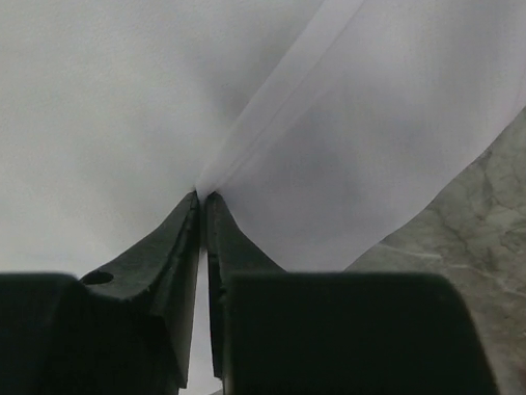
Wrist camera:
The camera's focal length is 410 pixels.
fingertips to the white cloth near (90, 47) along approach axis (m): 0.02
the white cloth near (90, 47) offset left or right (m; use signs: + is right): -0.03
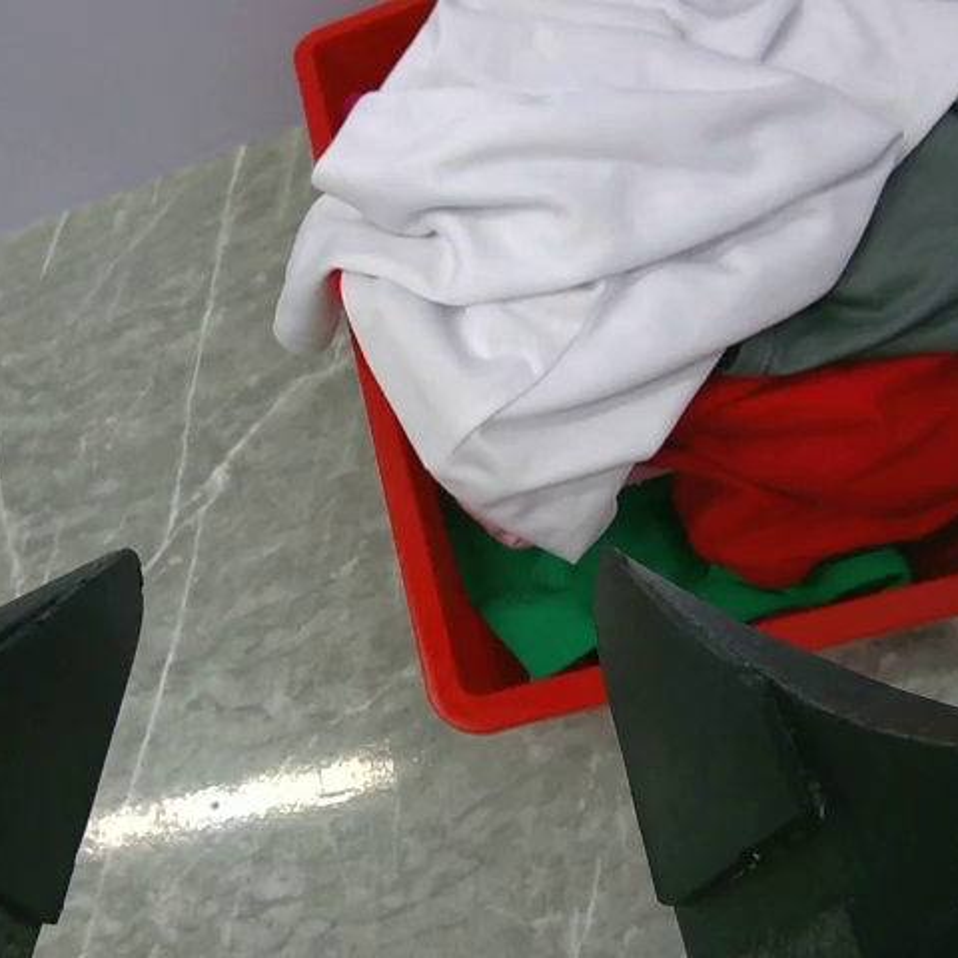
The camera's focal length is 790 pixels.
fingertips to the white cloth near (581, 194) along approach axis (m): 0.18
the white cloth near (581, 194) offset left or right (m; positive means right): +0.07
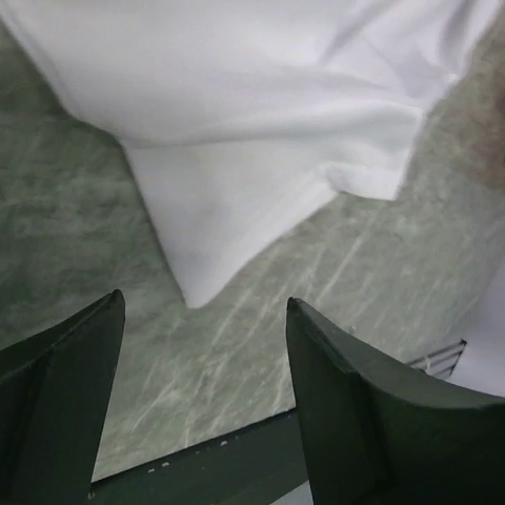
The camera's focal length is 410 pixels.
fingertips to the white cloth near (250, 109) along approach axis (m): 0.09
the white cloth near (250, 109) offset left or right (m; positive means right): +0.02
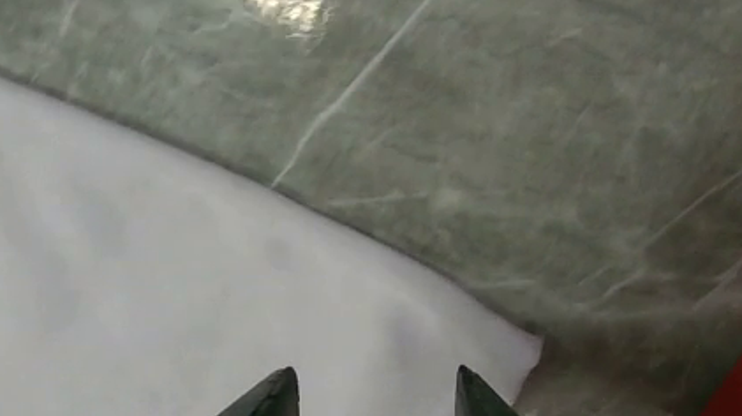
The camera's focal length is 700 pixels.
fingertips to the white cloth near (53, 289) along approach axis (m): 0.06
the white cloth near (53, 289) offset left or right (m; count right as positive): -0.11
